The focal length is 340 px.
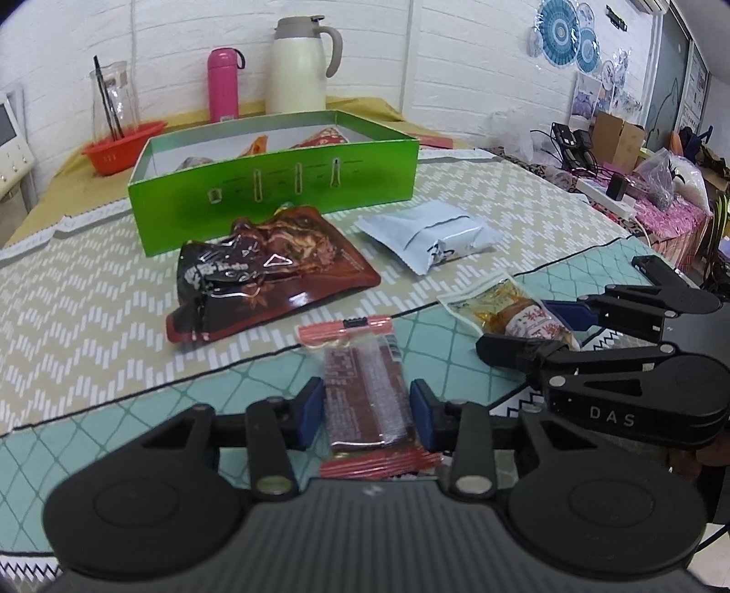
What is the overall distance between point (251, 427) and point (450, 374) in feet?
0.419

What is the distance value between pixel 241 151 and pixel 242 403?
386 mm

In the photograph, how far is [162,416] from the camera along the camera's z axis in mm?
144

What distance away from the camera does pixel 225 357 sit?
17.8 centimetres

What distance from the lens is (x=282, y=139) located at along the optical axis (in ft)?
1.426

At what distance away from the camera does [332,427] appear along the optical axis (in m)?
0.143

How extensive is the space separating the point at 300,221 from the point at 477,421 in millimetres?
224

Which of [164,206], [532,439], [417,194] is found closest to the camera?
[532,439]

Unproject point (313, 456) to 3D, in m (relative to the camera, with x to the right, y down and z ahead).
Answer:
(-0.028, 0.068, 0.139)

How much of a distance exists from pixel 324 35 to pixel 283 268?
693 mm

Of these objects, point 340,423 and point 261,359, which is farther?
point 261,359

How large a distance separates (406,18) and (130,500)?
0.991 meters

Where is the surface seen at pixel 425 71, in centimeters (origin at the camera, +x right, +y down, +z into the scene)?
(13.6, -63.9, 77.3)

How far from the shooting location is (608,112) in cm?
121.7

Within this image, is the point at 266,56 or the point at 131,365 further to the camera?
the point at 266,56

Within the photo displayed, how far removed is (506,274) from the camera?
263 mm

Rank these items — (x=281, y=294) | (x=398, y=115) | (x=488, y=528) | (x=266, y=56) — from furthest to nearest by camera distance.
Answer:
(x=398, y=115) → (x=266, y=56) → (x=281, y=294) → (x=488, y=528)

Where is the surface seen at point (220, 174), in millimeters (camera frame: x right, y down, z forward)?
(-126, -104, 239)

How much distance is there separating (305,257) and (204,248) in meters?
0.075

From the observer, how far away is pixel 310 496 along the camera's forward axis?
5.6 cm

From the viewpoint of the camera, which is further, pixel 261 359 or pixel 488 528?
pixel 261 359

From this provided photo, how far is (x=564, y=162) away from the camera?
93.8cm

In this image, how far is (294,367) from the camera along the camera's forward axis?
179 millimetres
